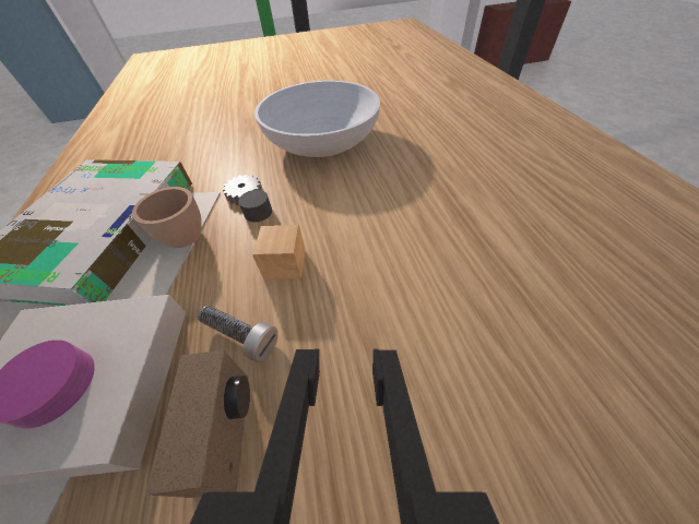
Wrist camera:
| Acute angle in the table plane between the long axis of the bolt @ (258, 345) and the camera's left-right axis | 27° |
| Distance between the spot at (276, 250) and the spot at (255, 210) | 9.5 cm |
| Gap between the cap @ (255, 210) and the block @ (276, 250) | 5.3 cm |
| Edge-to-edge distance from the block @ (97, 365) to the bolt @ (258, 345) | 2.2 cm |
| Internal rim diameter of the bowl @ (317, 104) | 16.7 cm |
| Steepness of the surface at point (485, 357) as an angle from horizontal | 0° |
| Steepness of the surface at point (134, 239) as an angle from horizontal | 90° |
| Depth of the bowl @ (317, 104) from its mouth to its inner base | 5.6 cm |
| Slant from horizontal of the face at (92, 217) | 0° |
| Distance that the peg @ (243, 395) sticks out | 0.8 cm |
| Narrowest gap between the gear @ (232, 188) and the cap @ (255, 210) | 0.6 cm |
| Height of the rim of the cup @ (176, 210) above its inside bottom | 4.3 cm |
